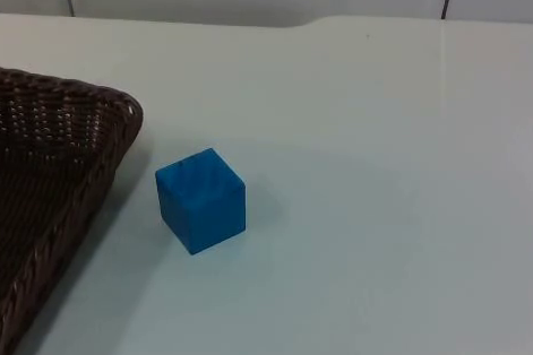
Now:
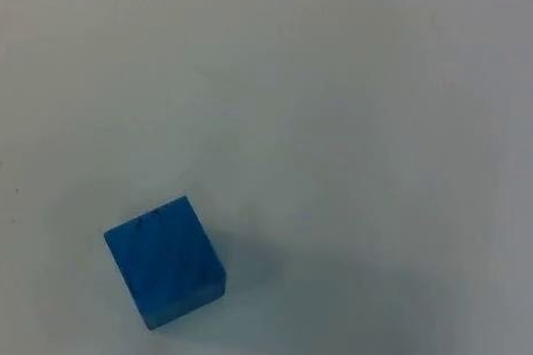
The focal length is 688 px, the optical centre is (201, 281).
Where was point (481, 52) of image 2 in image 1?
[408, 96]
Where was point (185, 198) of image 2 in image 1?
[211, 149]
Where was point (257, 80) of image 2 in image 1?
[254, 120]
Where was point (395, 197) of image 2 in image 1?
[362, 172]
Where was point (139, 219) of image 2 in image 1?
[180, 163]
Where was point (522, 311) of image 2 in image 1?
[468, 226]
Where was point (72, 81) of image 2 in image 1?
hidden
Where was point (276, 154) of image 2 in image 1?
[273, 155]
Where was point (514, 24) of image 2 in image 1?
[428, 81]
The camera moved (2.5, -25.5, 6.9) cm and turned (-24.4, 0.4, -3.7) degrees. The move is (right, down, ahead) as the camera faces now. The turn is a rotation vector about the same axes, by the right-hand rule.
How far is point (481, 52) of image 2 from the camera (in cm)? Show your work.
In image 1: (408, 96)
Lens distortion: small
Without the rotation = (408, 96) rotated by (24.4, -0.4, 3.7) degrees = (478, -265)
Disparity in y = -265 - 52 = -317 px
Pixels from centre = -265 - 281 = -546 px
Depth = (focal length * move down - pixels from centre * move ahead) / disparity = (688 * (-25.5) - (-546) * 6.9) / (-317) = (-17544 - (-3767.4)) / (-317) = -13776.6 / (-317) = 43.5 cm
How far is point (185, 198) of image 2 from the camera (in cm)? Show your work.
In image 1: (211, 149)
Lens distortion: small
Without the rotation = (211, 149) rotated by (24.4, -0.4, 3.7) degrees = (229, -204)
Disparity in y = -204 - 198 = -402 px
Pixels from centre = -204 - 281 = -485 px
Depth = (focal length * move down - pixels from centre * move ahead) / disparity = (688 * (-25.5) - (-485) * 6.9) / (-402) = (-17544 - (-3346.5)) / (-402) = -14197.5 / (-402) = 35.3 cm
